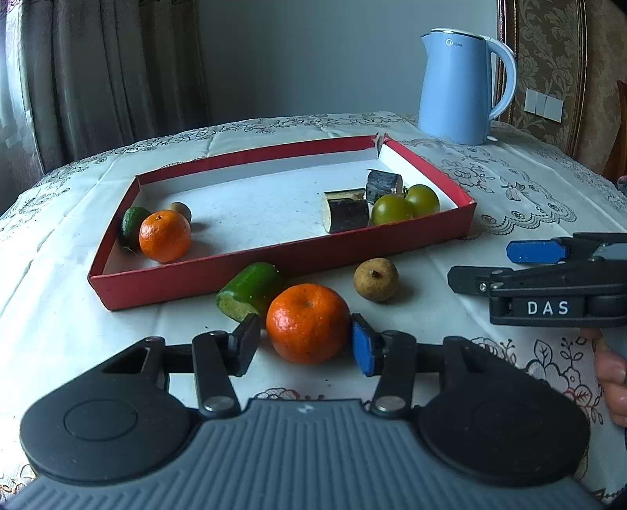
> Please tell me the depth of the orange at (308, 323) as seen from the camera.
12.7 centimeters
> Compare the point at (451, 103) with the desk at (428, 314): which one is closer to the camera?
The desk at (428, 314)
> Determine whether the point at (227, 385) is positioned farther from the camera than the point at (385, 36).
No
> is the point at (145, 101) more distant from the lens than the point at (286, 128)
Yes
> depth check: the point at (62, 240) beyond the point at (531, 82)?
No
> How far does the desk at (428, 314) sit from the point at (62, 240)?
37.7 centimeters
